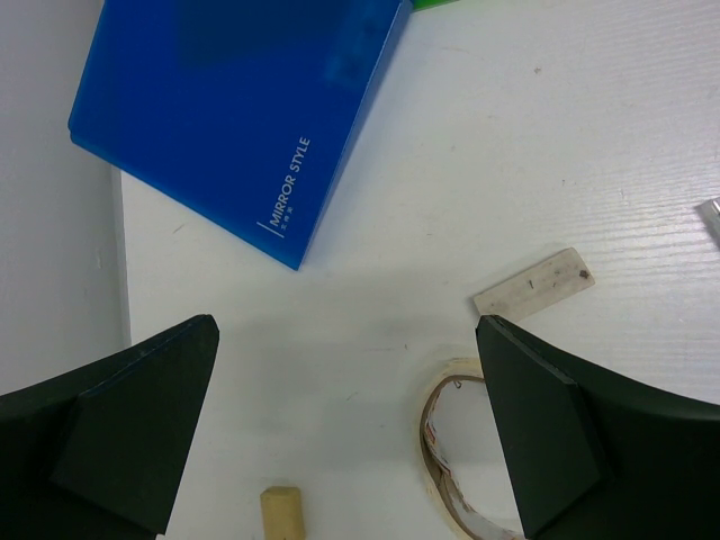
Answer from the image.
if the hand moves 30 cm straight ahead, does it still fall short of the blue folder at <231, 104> no
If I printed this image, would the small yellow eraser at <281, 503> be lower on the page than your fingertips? yes
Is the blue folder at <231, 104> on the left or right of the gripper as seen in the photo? left
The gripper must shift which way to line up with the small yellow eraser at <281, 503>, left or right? left
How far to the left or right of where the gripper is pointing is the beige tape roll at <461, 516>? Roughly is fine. right: 6 cm
